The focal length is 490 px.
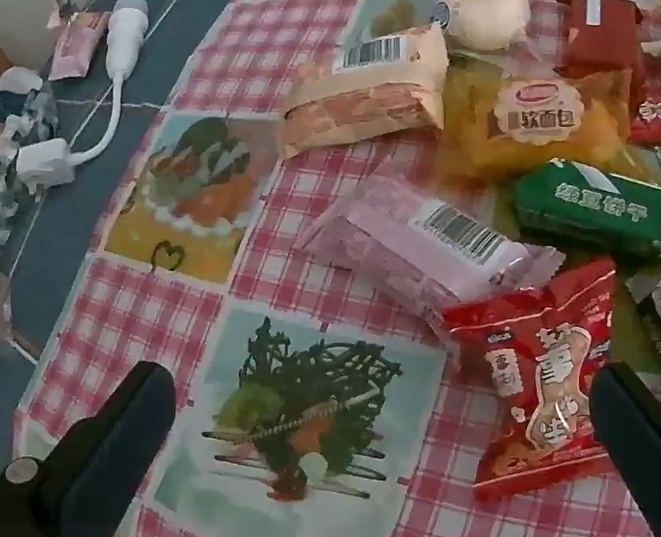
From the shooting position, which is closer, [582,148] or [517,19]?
[582,148]

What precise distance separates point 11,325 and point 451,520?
0.334 meters

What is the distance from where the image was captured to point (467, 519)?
178mm

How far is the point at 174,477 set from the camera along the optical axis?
0.227 m

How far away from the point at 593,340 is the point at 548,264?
0.044m

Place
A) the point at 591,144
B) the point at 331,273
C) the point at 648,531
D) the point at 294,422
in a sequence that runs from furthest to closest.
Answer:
the point at 331,273, the point at 294,422, the point at 591,144, the point at 648,531

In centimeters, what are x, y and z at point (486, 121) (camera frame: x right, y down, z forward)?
(7.2, -6.8, 21.1)

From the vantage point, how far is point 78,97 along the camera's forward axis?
416 millimetres

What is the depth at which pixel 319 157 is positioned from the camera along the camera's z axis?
282 mm

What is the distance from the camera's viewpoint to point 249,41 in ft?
1.161

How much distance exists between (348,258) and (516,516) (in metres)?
0.147

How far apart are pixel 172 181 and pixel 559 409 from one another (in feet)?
0.892

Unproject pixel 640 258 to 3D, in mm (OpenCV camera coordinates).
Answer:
(132, -2, 179)

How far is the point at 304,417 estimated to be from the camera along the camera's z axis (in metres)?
0.222

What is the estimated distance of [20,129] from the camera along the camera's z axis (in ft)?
1.122

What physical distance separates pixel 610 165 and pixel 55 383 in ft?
1.131

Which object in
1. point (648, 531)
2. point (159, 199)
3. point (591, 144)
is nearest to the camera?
point (648, 531)

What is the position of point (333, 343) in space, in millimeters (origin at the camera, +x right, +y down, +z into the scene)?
(1, 36, 234)

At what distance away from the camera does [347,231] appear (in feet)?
0.715

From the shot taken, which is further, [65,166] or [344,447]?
[65,166]

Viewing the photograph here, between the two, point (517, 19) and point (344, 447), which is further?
point (517, 19)

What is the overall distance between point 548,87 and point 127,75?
35.7 cm

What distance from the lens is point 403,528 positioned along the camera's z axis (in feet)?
0.605
